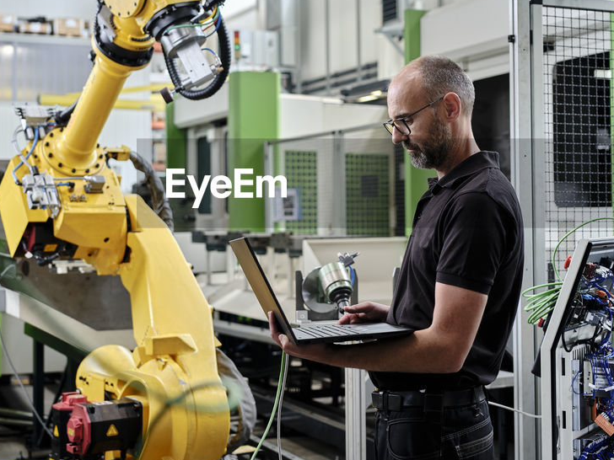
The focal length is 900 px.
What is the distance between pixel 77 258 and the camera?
12.3ft

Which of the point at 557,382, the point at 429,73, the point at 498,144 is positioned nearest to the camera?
the point at 429,73

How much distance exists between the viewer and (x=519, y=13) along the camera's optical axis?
2683mm

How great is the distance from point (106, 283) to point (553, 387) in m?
2.58

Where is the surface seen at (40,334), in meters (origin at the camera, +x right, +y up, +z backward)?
(-1.50, -0.59, -5.11)

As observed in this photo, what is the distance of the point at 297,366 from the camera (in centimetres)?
716

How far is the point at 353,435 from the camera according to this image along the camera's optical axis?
3.06 m

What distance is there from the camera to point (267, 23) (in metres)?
11.7

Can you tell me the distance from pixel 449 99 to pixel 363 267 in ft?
11.7

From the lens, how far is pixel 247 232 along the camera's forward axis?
268 inches

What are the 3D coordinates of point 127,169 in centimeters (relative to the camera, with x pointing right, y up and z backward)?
(-230, 78, -1152)

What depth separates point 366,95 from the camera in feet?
27.2

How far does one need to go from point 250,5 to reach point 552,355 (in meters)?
11.3

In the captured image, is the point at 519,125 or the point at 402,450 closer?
the point at 402,450

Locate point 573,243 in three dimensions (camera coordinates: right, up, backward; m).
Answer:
(0.88, -0.04, -3.00)

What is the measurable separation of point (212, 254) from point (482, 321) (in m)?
4.64

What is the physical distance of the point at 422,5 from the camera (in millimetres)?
8959

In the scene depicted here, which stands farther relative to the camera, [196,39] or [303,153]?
[303,153]

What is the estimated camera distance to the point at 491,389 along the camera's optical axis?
4.42m

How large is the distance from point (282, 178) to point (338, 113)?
3.00 feet

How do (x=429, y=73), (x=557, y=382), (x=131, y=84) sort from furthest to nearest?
(x=131, y=84)
(x=557, y=382)
(x=429, y=73)

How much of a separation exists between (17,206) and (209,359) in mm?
1196

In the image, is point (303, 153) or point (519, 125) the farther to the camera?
point (303, 153)
